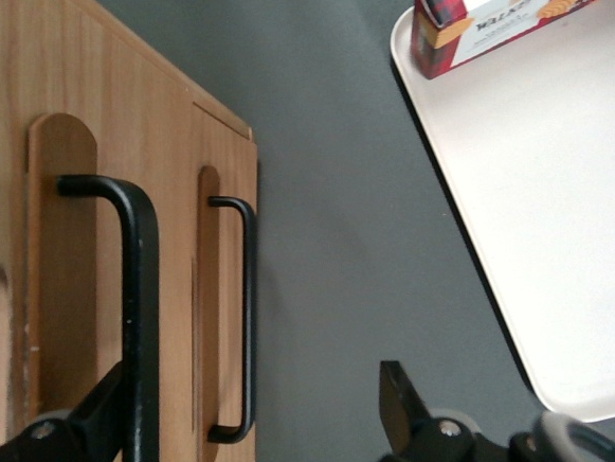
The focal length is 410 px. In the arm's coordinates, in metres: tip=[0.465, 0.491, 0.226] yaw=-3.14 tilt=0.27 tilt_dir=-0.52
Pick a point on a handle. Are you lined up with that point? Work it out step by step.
Handle: at (228, 434)
Going straight down, the gripper lands at: (332, 284)
Offset right in the picture ≈ -0.056 m
Offset up in the picture ≈ -0.086 m
Picture right, in the arm's axes = (cos(yaw), sin(yaw)) = (cos(-3.14), sin(-3.14)) = (-1.000, -0.002)
Picture up, in the arm's axes = (-sin(yaw), cos(yaw)) = (0.002, -1.000)
Move = offset right × picture right + offset up × picture up = -0.056 × (-1.000, -0.002) + (-0.086) × (0.002, -1.000) = (0.056, 0.086) m
Goal = tip + move = (0.465, 0.491) + (0.056, 0.086) = (0.521, 0.577) m
Length of the move = √(0.056² + 0.086²) = 0.103 m
Lined up (within 0.02 m)? 0.103 ≥ 0.02, so no
